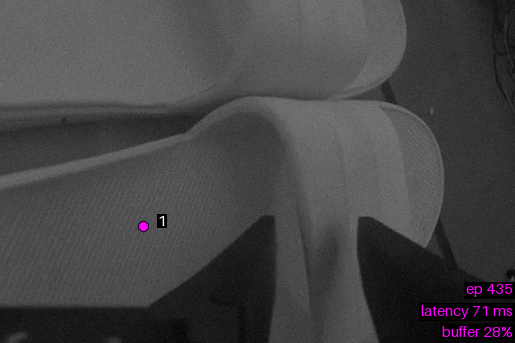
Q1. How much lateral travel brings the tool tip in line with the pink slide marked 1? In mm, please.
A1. About 52 mm to the left.

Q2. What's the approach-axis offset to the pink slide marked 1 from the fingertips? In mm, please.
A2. Estimated 7 mm.

